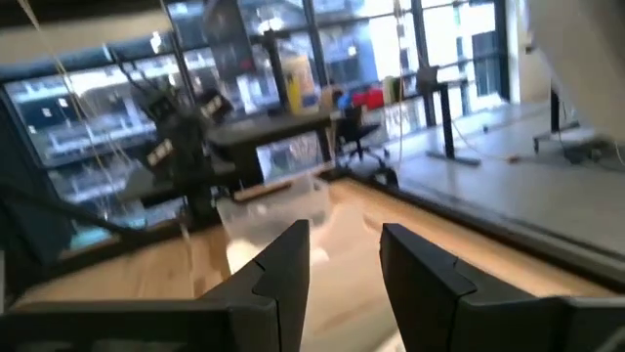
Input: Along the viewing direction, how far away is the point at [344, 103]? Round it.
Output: 2.8 m
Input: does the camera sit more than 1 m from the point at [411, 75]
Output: yes
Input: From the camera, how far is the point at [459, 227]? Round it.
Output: 0.5 m
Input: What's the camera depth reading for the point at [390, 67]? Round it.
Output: 4.0 m
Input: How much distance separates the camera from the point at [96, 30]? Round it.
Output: 2.9 m
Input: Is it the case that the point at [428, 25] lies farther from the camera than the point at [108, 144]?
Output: yes
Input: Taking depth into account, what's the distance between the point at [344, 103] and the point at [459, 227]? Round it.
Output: 2.4 m
